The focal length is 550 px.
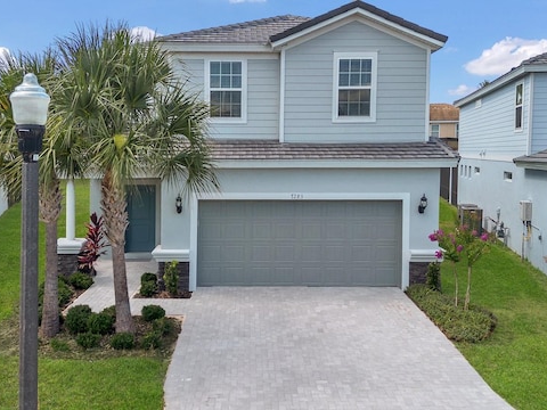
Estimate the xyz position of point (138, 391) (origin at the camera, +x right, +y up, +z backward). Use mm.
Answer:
(-1718, -2368, -6899)

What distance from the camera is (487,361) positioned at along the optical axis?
330 inches

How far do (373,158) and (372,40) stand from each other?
290cm

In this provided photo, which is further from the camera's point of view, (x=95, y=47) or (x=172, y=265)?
(x=172, y=265)

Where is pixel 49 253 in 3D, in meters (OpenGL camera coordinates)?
(-3.70, -0.80, -8.91)

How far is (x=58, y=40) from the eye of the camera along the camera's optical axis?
26.9ft

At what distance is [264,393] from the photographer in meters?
7.09

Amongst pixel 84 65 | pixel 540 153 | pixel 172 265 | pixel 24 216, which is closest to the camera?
pixel 24 216

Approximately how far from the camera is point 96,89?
302 inches

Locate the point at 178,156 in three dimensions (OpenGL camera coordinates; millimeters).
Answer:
(-1518, 772, -8667)

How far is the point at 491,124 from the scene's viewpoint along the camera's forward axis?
19707mm

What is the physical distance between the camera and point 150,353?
27.3ft

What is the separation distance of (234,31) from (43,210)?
293 inches

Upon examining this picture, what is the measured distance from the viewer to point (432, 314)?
10.5 m

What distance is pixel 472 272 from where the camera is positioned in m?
14.4

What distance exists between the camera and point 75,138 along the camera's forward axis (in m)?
7.94

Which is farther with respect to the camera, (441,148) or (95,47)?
(441,148)

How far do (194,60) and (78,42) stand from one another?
17.0 ft

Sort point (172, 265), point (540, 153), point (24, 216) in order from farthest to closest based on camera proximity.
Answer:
point (540, 153), point (172, 265), point (24, 216)

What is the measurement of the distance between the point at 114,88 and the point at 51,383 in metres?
4.21

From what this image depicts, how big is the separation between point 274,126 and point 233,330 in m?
5.61

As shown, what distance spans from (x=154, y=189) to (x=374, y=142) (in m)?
6.28
